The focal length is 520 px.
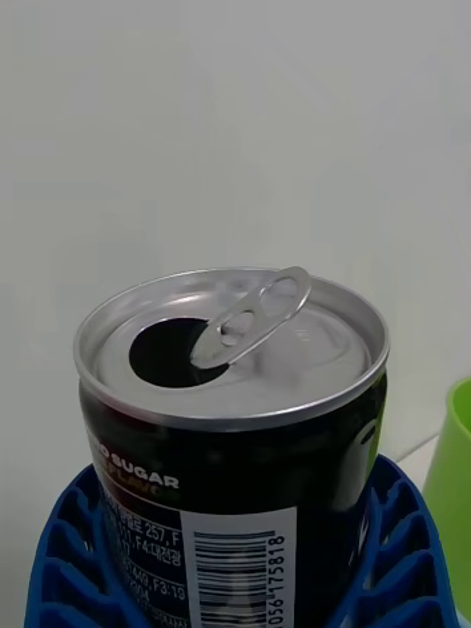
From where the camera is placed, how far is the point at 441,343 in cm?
59.6

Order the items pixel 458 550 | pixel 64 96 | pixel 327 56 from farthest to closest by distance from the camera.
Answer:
pixel 458 550
pixel 327 56
pixel 64 96

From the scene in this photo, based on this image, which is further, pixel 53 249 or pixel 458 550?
pixel 458 550

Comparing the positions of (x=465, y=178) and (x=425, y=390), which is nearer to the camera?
(x=465, y=178)

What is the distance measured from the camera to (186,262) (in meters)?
0.312

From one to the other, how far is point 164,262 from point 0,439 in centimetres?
12.8

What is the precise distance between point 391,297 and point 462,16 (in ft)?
0.782

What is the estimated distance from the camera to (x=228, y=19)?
266 mm

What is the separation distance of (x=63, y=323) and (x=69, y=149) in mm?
90

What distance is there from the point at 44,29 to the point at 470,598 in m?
0.436

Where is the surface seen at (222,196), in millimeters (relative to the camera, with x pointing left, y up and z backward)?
(8, 71, -310)

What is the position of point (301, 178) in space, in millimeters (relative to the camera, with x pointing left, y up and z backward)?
(-44, 91, -348)

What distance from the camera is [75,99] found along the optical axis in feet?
0.767

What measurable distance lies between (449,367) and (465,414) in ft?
0.726

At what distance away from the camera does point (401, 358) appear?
0.544 meters

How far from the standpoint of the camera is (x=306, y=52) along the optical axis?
309mm

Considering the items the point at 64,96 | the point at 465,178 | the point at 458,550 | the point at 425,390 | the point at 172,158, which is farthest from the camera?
the point at 425,390

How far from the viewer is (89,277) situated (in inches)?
10.82

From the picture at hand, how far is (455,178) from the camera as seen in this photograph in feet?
1.570

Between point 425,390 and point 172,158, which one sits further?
point 425,390

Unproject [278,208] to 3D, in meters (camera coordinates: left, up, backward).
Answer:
(-0.029, 0.071, -0.344)

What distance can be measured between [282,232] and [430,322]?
27.3 cm

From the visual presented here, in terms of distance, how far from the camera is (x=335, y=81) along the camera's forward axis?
1.095 feet
